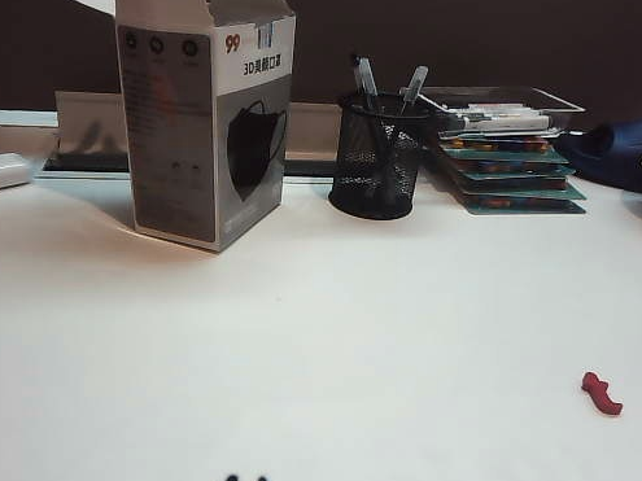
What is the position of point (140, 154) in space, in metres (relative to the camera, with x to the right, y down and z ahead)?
(-0.138, -0.066, 0.452)

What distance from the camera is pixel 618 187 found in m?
0.705

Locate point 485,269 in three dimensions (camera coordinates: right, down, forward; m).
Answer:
(0.136, 0.024, 0.492)

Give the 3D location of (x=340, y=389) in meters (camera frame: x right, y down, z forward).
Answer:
(0.011, 0.087, 0.341)

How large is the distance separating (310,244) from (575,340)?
21.5 cm

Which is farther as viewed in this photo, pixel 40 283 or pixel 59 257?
pixel 59 257

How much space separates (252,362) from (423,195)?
0.333 m

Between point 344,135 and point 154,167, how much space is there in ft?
0.613

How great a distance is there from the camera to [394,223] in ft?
1.820

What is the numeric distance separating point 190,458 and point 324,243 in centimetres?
25.3

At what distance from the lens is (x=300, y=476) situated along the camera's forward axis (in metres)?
0.282

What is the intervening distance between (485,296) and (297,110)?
0.357 meters

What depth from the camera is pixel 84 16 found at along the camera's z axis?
0.637m

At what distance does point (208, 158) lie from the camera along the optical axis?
432mm

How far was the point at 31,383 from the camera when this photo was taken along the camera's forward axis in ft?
1.050

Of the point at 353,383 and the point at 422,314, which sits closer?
the point at 353,383

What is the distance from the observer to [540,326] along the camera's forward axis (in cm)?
42.3

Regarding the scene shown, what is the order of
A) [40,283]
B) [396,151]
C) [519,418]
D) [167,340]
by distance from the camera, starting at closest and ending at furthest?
[519,418] → [167,340] → [40,283] → [396,151]

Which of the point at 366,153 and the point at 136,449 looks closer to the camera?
the point at 136,449

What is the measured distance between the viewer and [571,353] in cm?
39.8

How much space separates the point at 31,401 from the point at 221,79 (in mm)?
238

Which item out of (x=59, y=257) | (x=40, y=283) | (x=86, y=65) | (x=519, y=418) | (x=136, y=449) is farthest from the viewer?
(x=86, y=65)

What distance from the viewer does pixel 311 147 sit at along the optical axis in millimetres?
722
